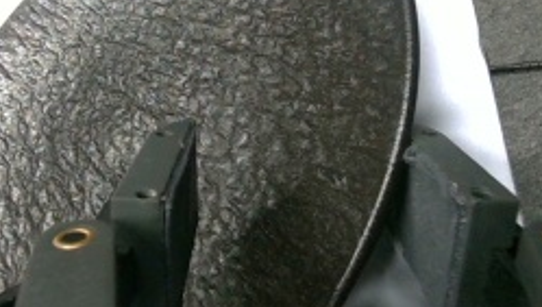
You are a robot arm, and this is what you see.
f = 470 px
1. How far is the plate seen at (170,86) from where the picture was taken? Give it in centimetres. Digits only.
15
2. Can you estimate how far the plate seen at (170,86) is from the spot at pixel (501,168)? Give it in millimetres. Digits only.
102
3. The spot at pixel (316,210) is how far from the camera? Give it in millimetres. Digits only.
88
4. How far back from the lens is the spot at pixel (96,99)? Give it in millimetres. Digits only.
172
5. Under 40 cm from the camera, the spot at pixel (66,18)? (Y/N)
Y.
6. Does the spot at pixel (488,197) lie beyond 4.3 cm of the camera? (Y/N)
Y.
